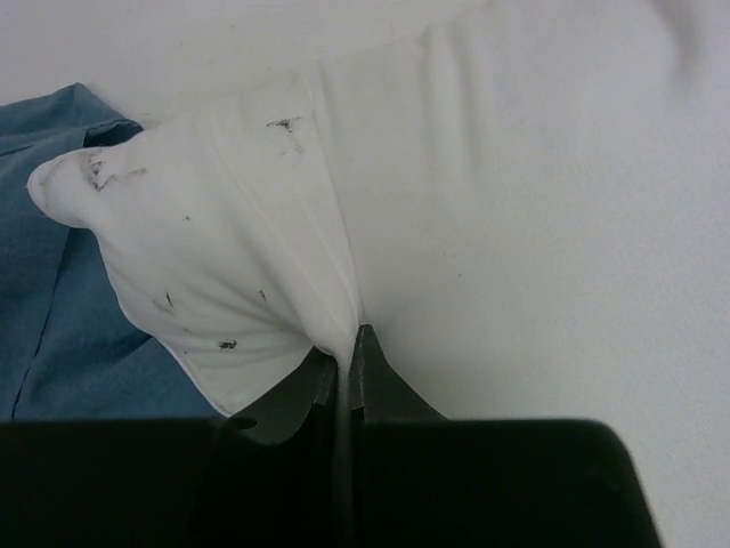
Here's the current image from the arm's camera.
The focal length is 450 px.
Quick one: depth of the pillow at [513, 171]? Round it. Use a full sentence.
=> The pillow at [513, 171] appears at a camera distance of 10 in.
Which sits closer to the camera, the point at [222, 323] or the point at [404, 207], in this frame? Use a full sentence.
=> In the depth comparison of the point at [222, 323] and the point at [404, 207], the closer one is the point at [222, 323].
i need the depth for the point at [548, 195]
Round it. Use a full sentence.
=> The camera's distance to the point at [548, 195] comes out to 10 in.
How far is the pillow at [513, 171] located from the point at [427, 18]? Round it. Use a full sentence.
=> The 3D distance between the pillow at [513, 171] and the point at [427, 18] comes to 5 in.
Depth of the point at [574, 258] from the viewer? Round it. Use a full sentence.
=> From where the picture was taken, the point at [574, 258] is about 10 in away.
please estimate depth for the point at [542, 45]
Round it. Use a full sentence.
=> Looking through the camera, the point at [542, 45] is about 11 in away.
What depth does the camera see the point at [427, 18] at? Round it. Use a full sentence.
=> From where the picture was taken, the point at [427, 18] is about 12 in away.
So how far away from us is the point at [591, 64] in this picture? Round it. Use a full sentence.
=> The depth of the point at [591, 64] is 11 in.
